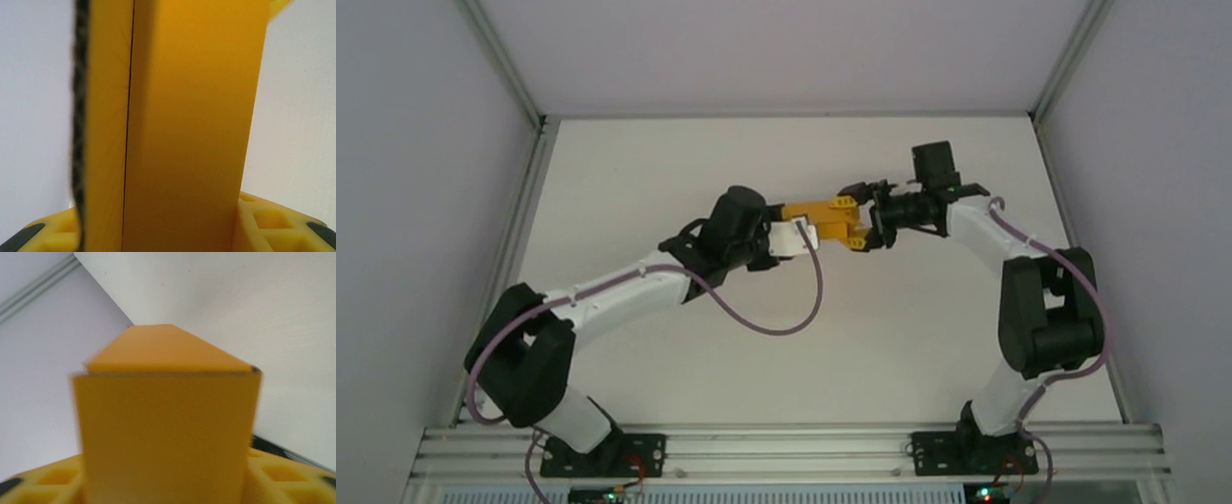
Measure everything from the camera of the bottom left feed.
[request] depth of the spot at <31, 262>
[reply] 57.8cm.
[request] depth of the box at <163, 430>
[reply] 5.1cm.
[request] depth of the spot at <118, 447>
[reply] 5.2cm.
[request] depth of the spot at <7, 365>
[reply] 65.1cm.
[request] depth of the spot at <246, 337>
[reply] 25.1cm.
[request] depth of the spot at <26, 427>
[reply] 67.0cm.
